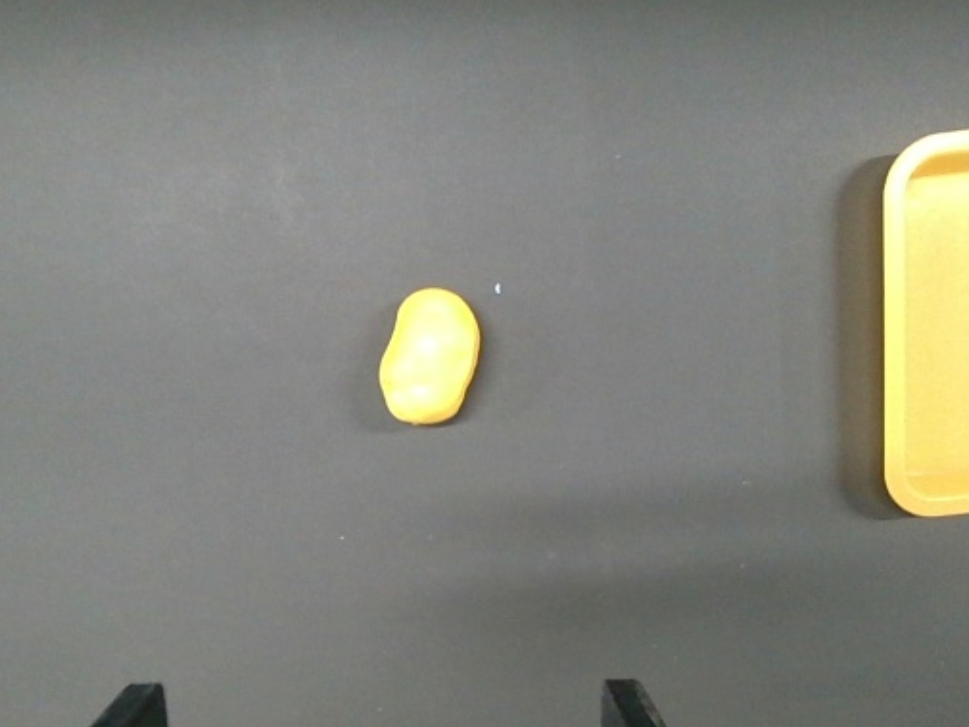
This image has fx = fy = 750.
Quick check: width of the potato? I need it in cm. 6.2 centimetres
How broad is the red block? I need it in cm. I can't find the red block in this picture.
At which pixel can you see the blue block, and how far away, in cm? I'd need a view that shows the blue block, and this one doesn't.
